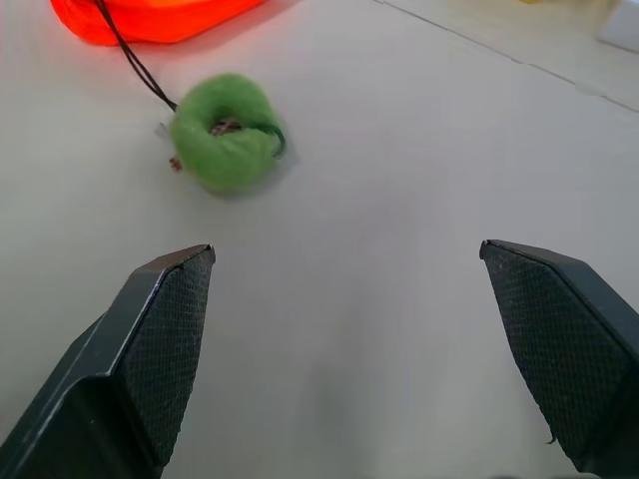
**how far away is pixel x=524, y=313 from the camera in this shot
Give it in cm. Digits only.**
8.2

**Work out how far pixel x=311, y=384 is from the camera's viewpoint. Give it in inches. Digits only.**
5.4

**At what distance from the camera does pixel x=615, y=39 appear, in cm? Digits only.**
37.7

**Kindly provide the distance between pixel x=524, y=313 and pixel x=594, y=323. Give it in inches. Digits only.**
0.8

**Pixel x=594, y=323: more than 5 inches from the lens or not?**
no

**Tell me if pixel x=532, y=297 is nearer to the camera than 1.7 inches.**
no

